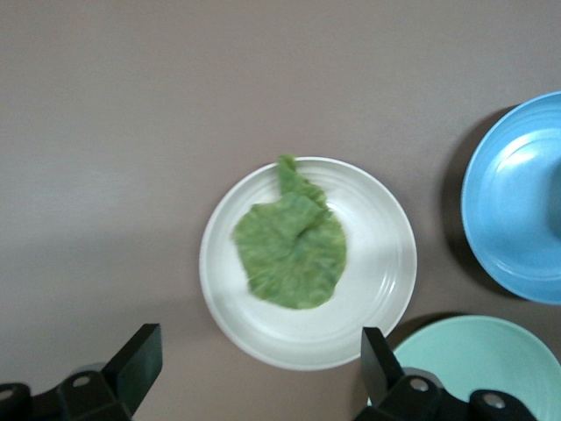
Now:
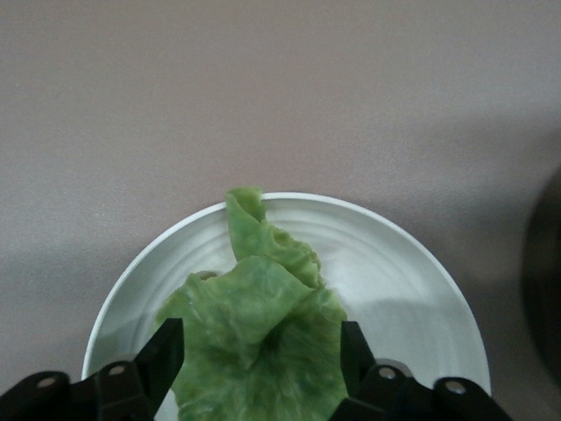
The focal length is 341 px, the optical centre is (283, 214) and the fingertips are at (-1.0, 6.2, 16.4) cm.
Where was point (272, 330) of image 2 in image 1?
[301, 232]
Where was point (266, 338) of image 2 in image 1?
[298, 237]
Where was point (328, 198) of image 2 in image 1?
[331, 159]
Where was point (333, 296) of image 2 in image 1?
[333, 215]
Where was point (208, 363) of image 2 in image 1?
[264, 252]
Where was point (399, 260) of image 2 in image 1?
[370, 194]
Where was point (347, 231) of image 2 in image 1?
[341, 178]
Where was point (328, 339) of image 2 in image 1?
[331, 237]
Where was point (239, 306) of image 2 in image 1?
[283, 219]
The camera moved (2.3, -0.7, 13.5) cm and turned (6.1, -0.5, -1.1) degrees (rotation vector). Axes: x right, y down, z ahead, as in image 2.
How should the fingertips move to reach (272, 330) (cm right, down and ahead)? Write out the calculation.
In image 1: (301, 232)
Lens distortion: small
With the camera's turn undone = (301, 232) rotated by (-6.1, 0.5, 1.1) degrees = (304, 269)
Parallax in y = 269 - 330 = -61 px
Pixels from centre = 269 - 214 = 55 px
Depth = (focal length * move down - pixels from centre * move ahead) / parallax = (341 * (-0.7) - 55 * 13.5) / (-61) = (-238.7 - 742.5) / (-61) = -981.2 / (-61) = 16.1 cm
Right of the camera = (x - centre x) * depth / focal length = (272 - 283) * 16.1 / 341 = -0.5 cm
Down from the camera = (y - centre y) * depth / focal length = (330 - 214) * 16.1 / 341 = 5.5 cm
From the fingertips = (right, down, depth) - fingertips = (-0.5, 5.5, 16.1) - (-1.0, 6.2, 16.4) = (0.5, -0.7, -0.3) cm
Between the fingers? yes
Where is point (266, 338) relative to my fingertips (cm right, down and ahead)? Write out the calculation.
In image 1: (298, 237)
Lens distortion: small
With the camera's turn undone = (298, 237) rotated by (-6.1, 0.5, 1.1) degrees = (300, 274)
Parallax in y = 274 - 338 = -64 px
Pixels from centre = 274 - 214 = 60 px
Depth = (focal length * move down - pixels from centre * move ahead) / parallax = (341 * (-0.7) - 60 * 13.5) / (-64) = (-238.7 - 810) / (-64) = -1048.7 / (-64) = 16.4 cm
Right of the camera = (x - centre x) * depth / focal length = (266 - 283) * 16.4 / 341 = -0.8 cm
Down from the camera = (y - centre y) * depth / focal length = (338 - 214) * 16.4 / 341 = 6.0 cm
From the fingertips = (right, down, depth) - fingertips = (-0.8, 6.0, 16.4) - (-1.0, 6.2, 16.4) = (0.2, -0.2, 0.0) cm
Between the fingers? yes
